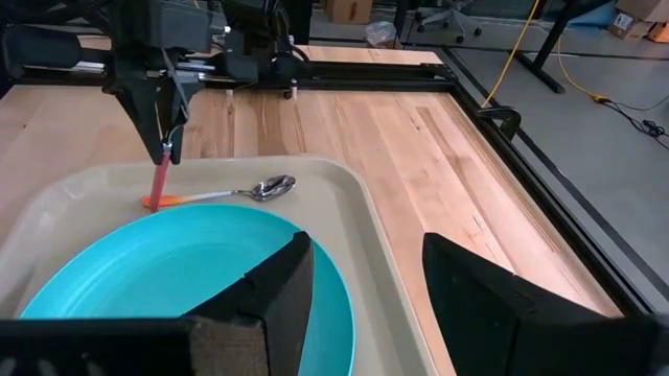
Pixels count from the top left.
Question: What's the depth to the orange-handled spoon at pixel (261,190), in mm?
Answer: 405 millimetres

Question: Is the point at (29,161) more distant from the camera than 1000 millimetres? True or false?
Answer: false

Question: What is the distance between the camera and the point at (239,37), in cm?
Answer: 52.3 centimetres

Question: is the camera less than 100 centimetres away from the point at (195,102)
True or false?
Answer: true

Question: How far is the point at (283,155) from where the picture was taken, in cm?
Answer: 47.3 centimetres

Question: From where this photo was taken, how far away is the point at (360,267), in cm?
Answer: 36.1 centimetres

